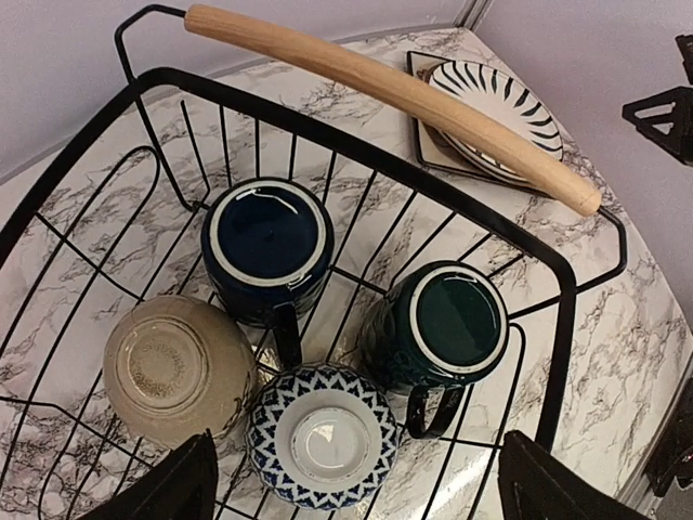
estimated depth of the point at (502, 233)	20 centimeters
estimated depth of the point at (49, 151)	30 centimeters
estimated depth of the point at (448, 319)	22 centimeters
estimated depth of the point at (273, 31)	16 centimeters
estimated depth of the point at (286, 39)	16 centimeters
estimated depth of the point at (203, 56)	37 centimeters
